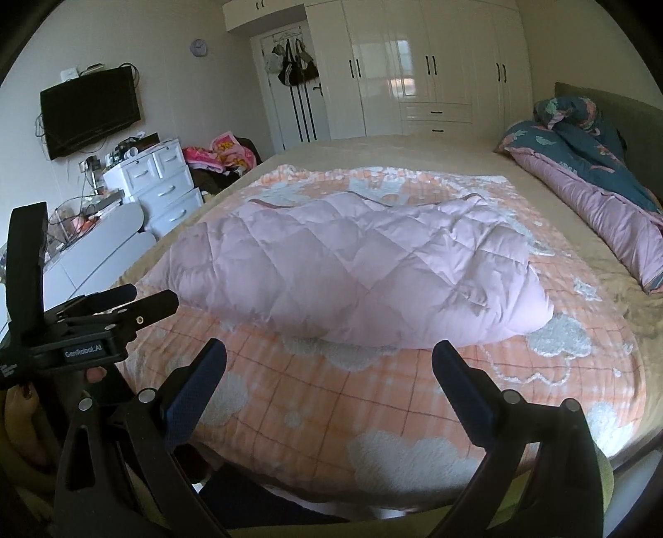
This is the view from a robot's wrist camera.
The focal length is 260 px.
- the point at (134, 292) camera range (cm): 21.3
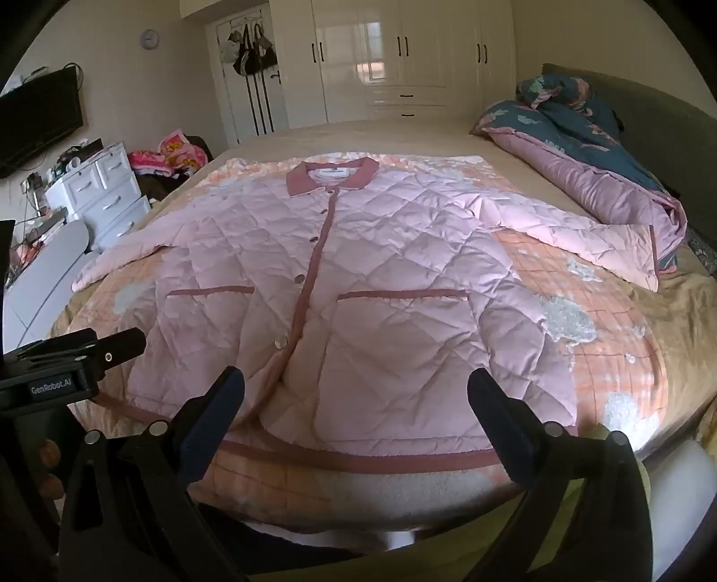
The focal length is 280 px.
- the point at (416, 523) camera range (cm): 15.1
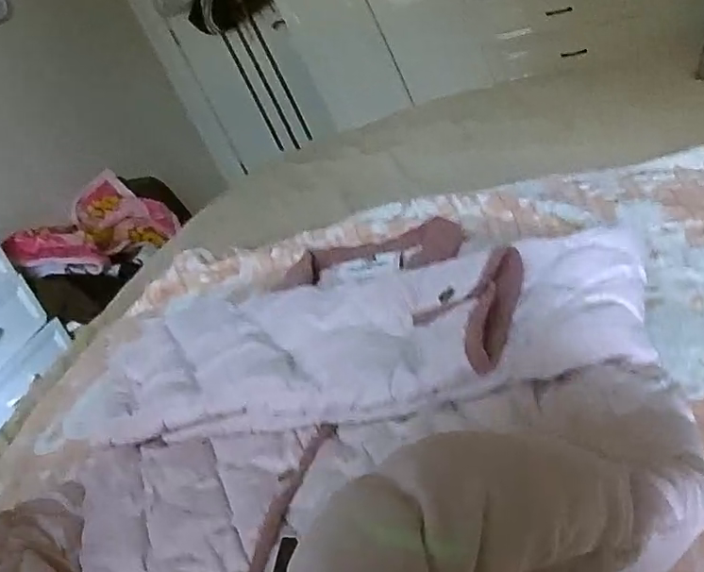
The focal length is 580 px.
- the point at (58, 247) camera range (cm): 191.3
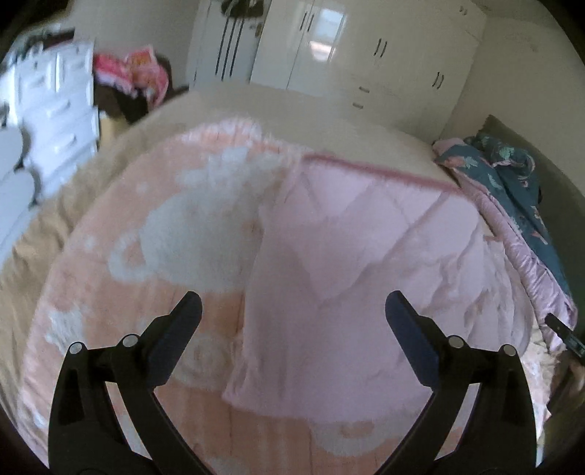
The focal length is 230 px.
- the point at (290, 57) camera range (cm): 179.1
